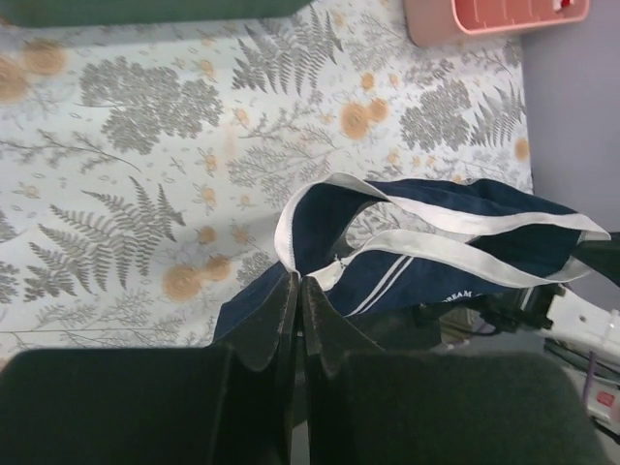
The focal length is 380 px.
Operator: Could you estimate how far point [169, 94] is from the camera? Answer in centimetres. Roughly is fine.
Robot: 38
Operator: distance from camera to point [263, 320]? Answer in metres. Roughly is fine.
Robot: 0.09
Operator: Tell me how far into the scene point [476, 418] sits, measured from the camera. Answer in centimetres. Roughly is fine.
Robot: 3
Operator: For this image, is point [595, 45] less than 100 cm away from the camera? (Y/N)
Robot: Y
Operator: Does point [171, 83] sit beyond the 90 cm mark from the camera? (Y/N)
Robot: N
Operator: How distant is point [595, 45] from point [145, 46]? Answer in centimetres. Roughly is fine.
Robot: 65
